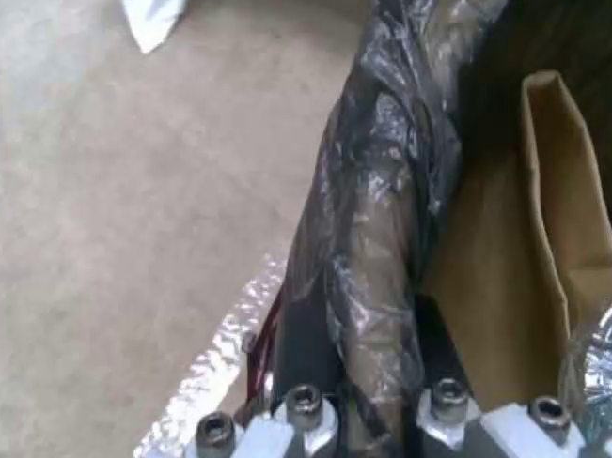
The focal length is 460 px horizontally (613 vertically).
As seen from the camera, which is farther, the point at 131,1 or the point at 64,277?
the point at 131,1

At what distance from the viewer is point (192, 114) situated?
0.721 metres

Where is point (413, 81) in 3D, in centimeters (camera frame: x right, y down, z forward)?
(3.1, -3.2, 13.6)

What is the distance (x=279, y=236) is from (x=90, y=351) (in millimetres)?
253

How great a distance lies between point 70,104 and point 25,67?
125 mm

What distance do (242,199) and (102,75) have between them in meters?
0.326

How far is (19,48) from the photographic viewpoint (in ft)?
2.677

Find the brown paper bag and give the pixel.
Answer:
(557,215)

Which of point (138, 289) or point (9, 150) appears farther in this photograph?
point (9, 150)

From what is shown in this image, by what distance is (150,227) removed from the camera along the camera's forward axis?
621 millimetres

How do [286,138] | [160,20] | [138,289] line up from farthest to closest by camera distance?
[160,20] → [286,138] → [138,289]

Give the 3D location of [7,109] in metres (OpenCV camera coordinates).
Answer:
(-0.478, -0.144, 0.743)

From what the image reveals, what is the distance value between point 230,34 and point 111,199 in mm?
310

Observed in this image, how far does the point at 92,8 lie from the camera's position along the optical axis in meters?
0.861

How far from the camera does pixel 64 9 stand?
864mm

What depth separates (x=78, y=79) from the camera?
0.770m

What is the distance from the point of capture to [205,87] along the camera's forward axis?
748mm

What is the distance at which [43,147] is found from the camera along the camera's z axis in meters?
0.699
